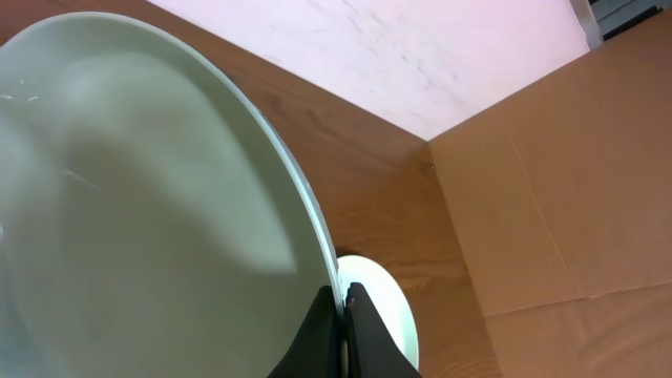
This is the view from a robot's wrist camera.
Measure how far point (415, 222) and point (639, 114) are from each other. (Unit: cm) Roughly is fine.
Best guess: 41 cm.
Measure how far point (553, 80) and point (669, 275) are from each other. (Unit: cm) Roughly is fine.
Best guess: 39 cm.
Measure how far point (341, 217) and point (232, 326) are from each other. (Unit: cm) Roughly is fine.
Best guess: 39 cm.
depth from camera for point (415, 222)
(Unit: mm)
Looks like 645 mm.
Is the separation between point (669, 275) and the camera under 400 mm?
No
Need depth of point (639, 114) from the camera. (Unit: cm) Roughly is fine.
Close to 56 cm.
